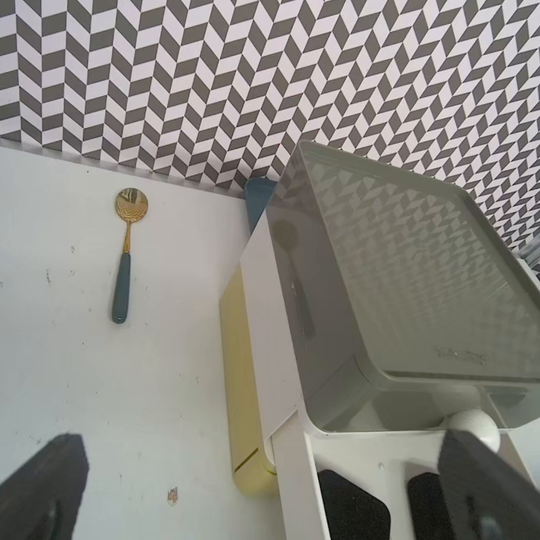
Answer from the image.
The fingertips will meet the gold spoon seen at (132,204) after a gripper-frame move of 15 centimetres to the left, 11 centimetres down and 39 centimetres forward.
